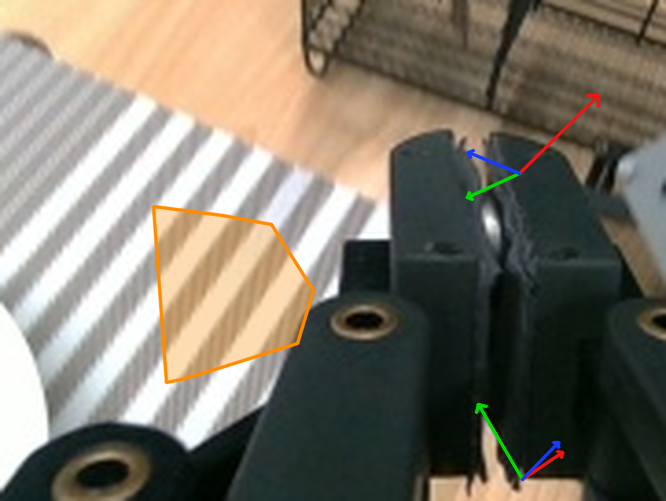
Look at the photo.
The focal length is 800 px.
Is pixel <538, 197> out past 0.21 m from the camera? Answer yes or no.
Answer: No
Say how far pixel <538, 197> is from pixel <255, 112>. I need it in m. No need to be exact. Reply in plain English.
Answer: Taking depth into account, pixel <538, 197> and pixel <255, 112> are 0.32 m apart.
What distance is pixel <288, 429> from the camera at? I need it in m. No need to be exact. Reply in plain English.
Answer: The image puts pixel <288, 429> at a depth of 0.06 m.
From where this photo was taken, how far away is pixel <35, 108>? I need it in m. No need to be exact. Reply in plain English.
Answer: The camera is separated from pixel <35, 108> by 0.41 m.
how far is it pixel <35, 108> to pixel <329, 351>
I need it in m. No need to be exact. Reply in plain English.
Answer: A straight line from pixel <35, 108> to pixel <329, 351> would be 0.37 m long.
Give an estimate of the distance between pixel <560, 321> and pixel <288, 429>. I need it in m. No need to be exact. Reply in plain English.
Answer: Taking depth into account, pixel <560, 321> and pixel <288, 429> are 0.04 m apart.
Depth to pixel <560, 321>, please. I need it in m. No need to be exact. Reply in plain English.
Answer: From where the picture was taken, pixel <560, 321> is about 0.09 m away.
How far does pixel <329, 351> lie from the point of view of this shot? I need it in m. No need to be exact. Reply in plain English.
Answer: The z-distance from the camera to pixel <329, 351> is 0.07 m.
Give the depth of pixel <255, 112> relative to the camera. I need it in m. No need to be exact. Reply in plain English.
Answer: The camera is separated from pixel <255, 112> by 0.40 m.
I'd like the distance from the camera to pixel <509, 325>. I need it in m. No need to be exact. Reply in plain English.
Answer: Pixel <509, 325> sits 0.09 m from the camera.
